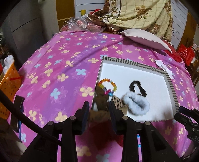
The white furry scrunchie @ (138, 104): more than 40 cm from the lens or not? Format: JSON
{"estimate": false}
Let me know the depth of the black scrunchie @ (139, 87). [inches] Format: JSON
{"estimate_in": 9.7}
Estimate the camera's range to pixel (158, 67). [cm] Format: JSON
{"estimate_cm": 33.3}
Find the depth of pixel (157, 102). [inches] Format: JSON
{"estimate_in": 8.6}
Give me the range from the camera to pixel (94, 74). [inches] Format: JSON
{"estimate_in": 11.3}
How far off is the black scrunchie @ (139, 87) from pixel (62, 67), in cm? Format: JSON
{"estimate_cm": 30.9}
